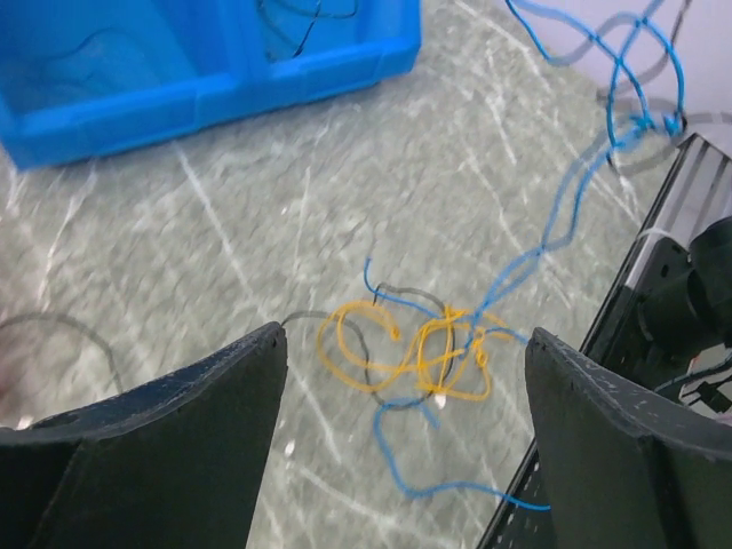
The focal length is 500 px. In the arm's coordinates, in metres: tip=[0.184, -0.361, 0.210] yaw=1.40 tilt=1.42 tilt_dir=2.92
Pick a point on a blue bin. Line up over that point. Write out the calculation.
Blue bin: pixel (98, 77)
Spot straight below the gripper: (315, 450)
Offset right in the image ≈ -0.197 m
Offset up in the image ≈ 0.251 m
Image right, in the arm's axes = (cos(yaw), sin(yaw)) = (cos(1.40), sin(1.40)) = (0.170, 0.985)
Image up, in the arm's axes = (-sin(yaw), cos(yaw)) = (-0.985, 0.170)
Move = offset right · image right + offset up · image up = -0.197 · (0.170, 0.985) + 0.251 · (-0.985, 0.170) = (-0.281, -0.151) m
Goal = tip + move = (0.184, -0.361) + (-0.281, -0.151) = (-0.097, -0.512) m
Length of the move = √((-0.281)² + (-0.151)²) = 0.319 m
Already lined up (within 0.02 m)? 0.319 ≥ 0.02, so no
